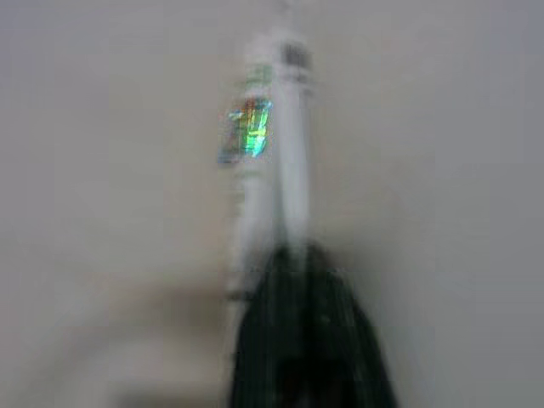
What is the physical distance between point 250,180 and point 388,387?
6.2cm

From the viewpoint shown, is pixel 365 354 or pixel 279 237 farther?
pixel 279 237

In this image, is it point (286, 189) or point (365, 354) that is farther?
point (286, 189)

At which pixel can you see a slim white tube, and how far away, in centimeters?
(280, 127), 10.1 centimeters

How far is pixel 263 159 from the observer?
101 millimetres

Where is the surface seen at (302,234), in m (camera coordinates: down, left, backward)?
(0.008, -0.007, -0.094)

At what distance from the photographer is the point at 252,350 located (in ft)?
0.220

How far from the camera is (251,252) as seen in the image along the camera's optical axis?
0.095 metres

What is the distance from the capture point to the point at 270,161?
0.101 meters

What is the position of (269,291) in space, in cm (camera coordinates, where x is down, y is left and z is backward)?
(2.0, 0.1, -7.8)

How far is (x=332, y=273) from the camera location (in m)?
0.081

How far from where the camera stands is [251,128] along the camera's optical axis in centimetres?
10.5

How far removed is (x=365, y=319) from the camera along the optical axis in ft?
0.239

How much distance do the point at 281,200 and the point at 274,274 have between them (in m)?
0.023

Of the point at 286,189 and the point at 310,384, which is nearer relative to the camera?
the point at 310,384

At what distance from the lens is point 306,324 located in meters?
0.074
